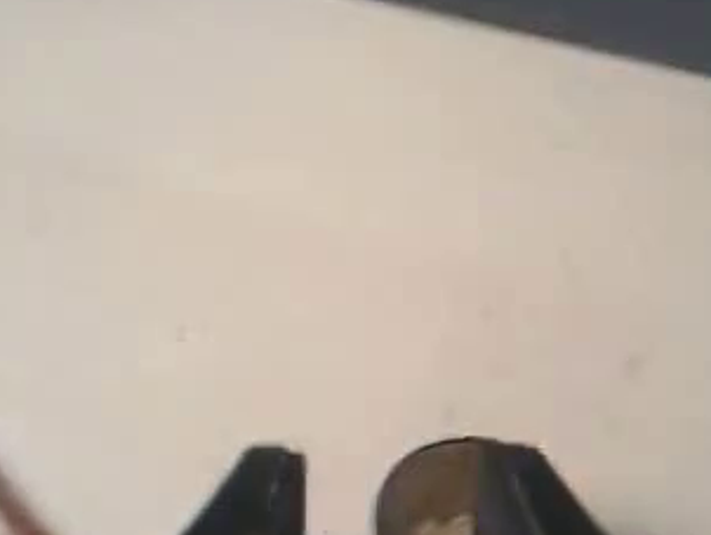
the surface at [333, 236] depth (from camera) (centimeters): 55.9
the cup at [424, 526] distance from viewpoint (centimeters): 42.7
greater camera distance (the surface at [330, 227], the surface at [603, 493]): surface at [330, 227]
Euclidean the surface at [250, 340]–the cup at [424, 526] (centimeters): 14.1
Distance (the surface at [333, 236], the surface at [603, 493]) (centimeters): 17.6
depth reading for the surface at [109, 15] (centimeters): 65.8
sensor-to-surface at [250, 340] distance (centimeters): 53.0
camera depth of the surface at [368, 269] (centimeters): 54.6
